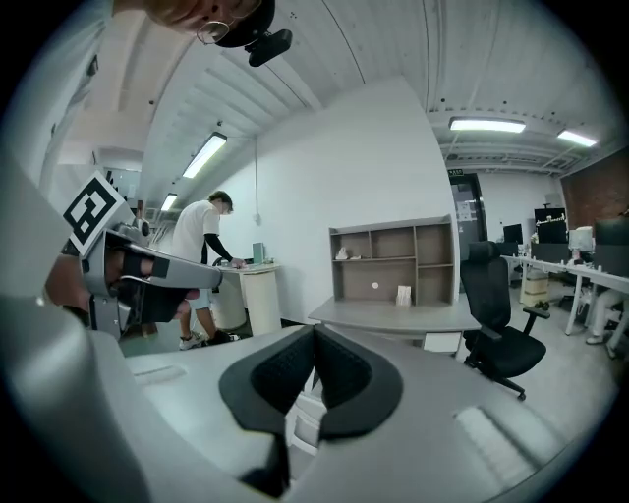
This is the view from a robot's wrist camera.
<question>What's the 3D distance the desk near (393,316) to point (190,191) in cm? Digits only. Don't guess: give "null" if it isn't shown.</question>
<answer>464</answer>
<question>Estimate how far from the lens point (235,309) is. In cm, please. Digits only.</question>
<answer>159</answer>
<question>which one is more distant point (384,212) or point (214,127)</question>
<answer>point (214,127)</answer>
